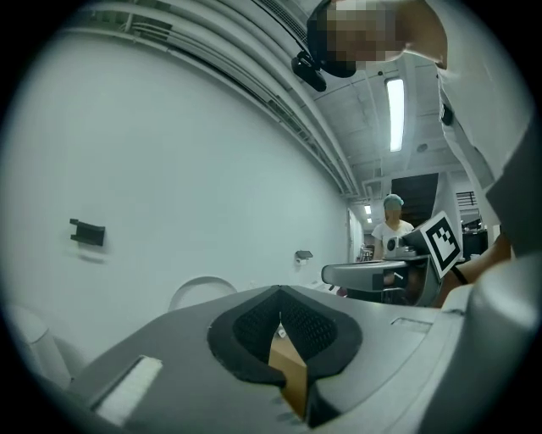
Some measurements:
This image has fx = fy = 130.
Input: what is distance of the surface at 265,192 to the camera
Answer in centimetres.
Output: about 114.3 centimetres
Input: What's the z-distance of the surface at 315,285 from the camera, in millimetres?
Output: about 1195 millimetres
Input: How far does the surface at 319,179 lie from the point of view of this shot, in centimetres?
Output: about 215.7 centimetres
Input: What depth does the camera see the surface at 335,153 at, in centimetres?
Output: about 183.0 centimetres
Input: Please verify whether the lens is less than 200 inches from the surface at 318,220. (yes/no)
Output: yes
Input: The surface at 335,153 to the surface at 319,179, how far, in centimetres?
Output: about 52.5 centimetres
